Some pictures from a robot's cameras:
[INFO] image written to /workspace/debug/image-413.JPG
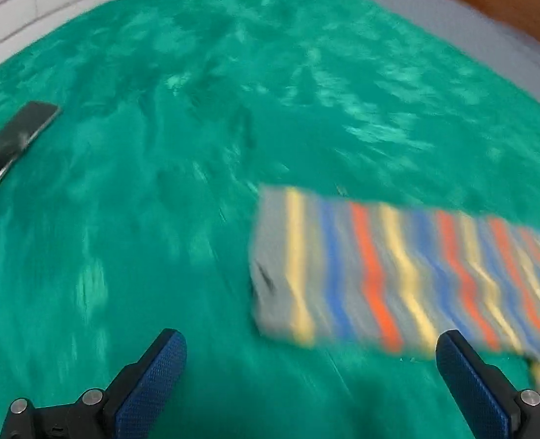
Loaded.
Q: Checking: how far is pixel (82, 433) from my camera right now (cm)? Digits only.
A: 4.9
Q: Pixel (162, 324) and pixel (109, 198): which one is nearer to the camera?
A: pixel (162, 324)
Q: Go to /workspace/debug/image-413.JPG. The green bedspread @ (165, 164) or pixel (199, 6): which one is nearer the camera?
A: green bedspread @ (165, 164)
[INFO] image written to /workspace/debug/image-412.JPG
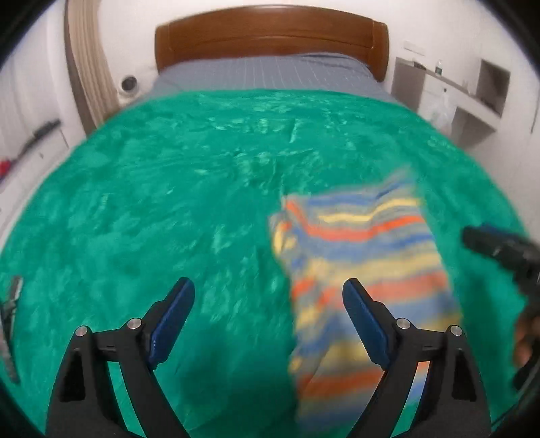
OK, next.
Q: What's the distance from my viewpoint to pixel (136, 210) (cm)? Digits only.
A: 26.6
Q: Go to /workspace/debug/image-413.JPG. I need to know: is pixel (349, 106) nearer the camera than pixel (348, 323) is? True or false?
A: False
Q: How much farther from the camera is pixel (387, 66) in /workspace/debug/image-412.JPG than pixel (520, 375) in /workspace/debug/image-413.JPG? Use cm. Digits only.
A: 101.6
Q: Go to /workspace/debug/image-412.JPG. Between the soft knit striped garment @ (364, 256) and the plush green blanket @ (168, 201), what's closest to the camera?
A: soft knit striped garment
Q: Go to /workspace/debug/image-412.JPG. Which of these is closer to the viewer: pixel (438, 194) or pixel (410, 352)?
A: pixel (410, 352)
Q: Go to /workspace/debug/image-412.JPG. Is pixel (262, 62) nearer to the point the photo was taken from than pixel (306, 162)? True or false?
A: False
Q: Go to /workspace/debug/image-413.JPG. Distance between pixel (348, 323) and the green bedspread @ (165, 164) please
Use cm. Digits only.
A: 17.0
